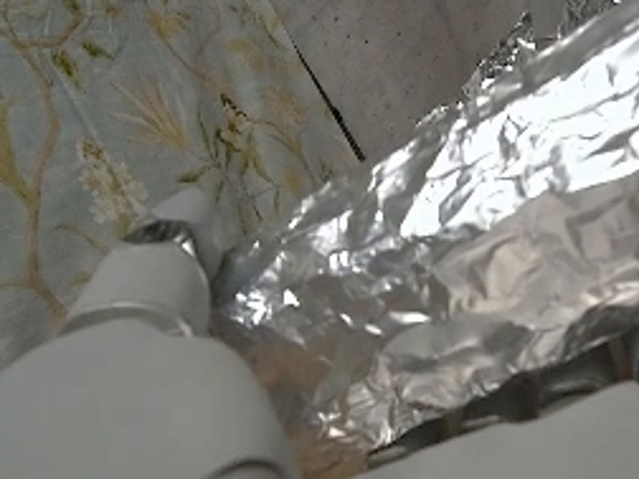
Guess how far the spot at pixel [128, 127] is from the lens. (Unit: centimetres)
68.6 cm
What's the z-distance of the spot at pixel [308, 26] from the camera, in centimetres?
107.0 cm
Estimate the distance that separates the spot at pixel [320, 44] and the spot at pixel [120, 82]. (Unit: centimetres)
45.9 cm
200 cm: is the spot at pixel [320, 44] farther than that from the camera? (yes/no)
no
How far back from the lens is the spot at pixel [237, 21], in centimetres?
92.6 cm
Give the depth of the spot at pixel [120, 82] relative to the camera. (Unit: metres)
0.705 m
